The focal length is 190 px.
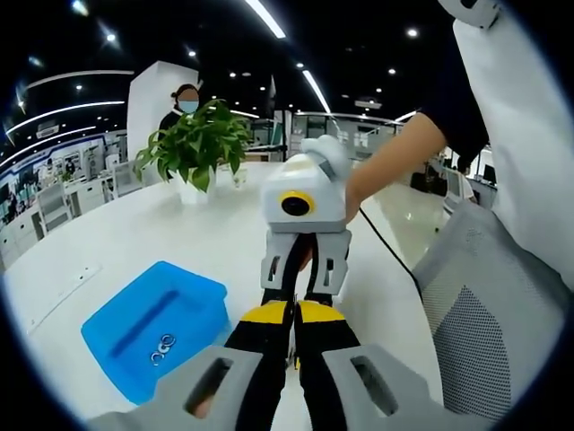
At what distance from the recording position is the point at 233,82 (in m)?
3.641

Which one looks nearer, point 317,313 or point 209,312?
point 317,313

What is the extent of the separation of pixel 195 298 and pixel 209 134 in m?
0.434

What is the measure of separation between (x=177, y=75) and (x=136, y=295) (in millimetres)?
3768

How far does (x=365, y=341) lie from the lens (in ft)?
0.559

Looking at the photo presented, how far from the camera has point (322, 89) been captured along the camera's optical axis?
4.296m

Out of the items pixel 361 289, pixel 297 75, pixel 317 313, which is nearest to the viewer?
pixel 317 313

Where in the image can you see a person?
(185, 103)

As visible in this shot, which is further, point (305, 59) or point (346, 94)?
point (346, 94)

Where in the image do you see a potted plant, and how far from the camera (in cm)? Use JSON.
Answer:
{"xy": [194, 145], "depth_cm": 41.8}

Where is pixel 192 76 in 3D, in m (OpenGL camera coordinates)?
(-1.895, 2.675, -2.539)

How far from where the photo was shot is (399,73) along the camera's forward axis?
2.748 meters

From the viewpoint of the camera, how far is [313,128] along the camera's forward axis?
5350 millimetres

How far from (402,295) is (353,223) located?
0.885ft

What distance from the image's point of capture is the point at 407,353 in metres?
0.142

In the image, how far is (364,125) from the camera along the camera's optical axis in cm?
507.2

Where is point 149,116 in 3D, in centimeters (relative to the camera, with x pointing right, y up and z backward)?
(-227.2, 159.8, -208.6)

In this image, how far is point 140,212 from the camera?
0.509 meters

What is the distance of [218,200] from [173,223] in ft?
0.672
